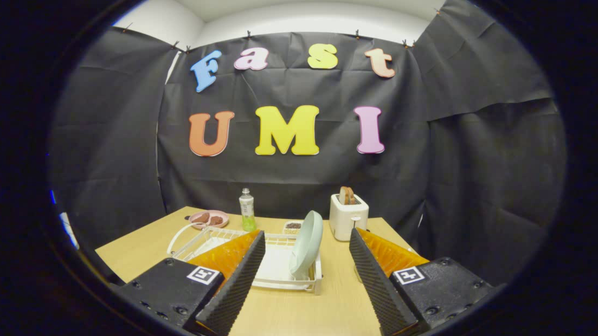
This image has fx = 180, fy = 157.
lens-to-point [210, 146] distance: 92 cm
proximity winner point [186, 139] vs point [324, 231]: point [324, 231]
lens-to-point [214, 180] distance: 93 cm
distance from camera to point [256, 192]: 93 cm
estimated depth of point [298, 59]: 86 cm
